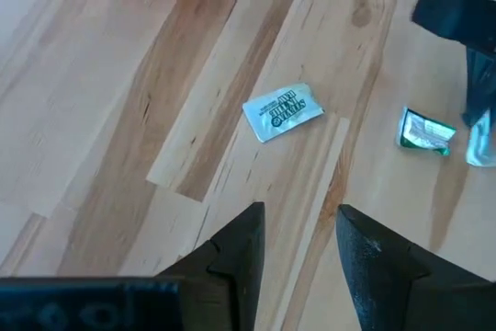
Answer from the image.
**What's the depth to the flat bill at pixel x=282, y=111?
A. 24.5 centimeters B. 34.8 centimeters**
A

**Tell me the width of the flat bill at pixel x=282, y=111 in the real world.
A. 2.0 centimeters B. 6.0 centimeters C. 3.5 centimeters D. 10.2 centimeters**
C

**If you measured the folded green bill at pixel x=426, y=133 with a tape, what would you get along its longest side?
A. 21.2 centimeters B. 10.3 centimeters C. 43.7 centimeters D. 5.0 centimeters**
D

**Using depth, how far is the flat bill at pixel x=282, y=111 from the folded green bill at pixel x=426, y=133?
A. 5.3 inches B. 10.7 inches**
A

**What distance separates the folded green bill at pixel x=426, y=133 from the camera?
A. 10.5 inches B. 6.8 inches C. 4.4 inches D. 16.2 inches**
A

